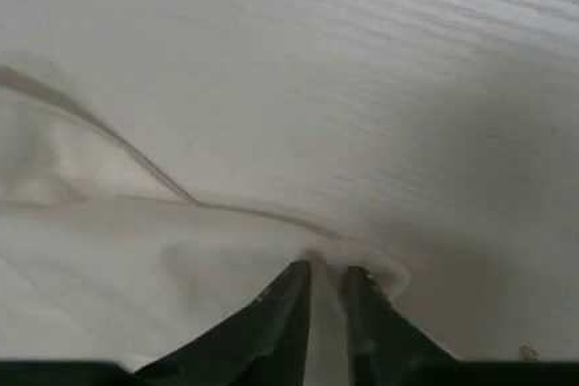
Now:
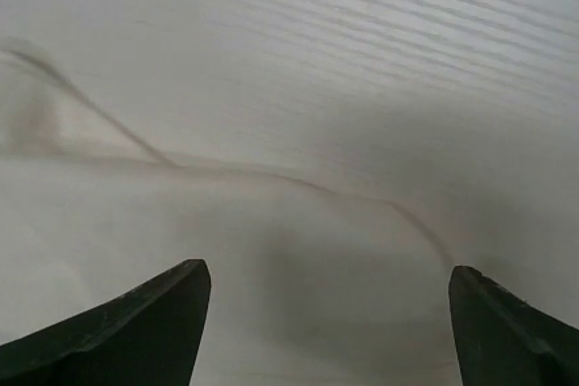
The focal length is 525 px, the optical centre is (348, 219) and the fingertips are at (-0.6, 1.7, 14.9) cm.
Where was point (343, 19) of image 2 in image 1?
[433, 13]
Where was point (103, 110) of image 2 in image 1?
[124, 137]
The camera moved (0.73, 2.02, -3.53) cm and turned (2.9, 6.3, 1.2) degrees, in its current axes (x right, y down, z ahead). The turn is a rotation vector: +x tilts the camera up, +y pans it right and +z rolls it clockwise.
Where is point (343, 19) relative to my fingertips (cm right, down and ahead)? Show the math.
In image 1: (433, 13)
Lens distortion: small
Corrected for the turn = (433, 13) rotated by (-2.9, -6.3, -1.2) degrees = (370, 44)
Parallax in x = 370 - 343 = 27 px
Pixels from centre = 370 - 348 = 22 px
Depth = (focal length * move right - pixels from centre * move ahead) / parallax = (525 * 0.73 - 22 * (-3.53)) / 27 = (383.25 - (-77.66)) / 27 = 460.91 / 27 = 17.1 cm
Right of the camera = (x - centre x) * depth / focal length = (343 - 348) * 17.1 / 525 = -0.2 cm
Down from the camera = (y - centre y) * depth / focal length = (19 - 219) * 17.1 / 525 = -6.5 cm
Offset = (right, down, depth) - fingertips = (-0.2, -6.5, 17.1) - (-0.6, 1.7, 14.9) = (0.4, -8.2, 2.2) cm
If I closed now, would that point be between the fingertips? no
